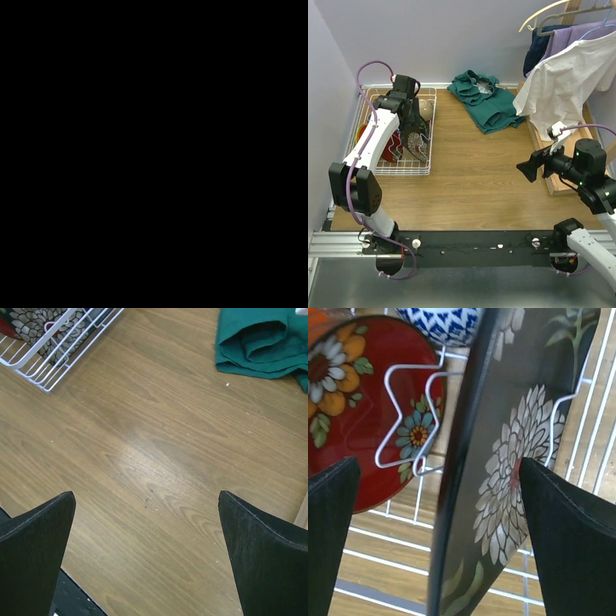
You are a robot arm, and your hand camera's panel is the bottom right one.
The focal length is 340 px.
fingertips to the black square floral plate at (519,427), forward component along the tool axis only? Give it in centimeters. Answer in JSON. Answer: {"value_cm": 2.9}
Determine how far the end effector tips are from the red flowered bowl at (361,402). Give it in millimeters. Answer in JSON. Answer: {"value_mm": 132}
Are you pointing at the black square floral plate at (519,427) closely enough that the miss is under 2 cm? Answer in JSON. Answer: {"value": false}
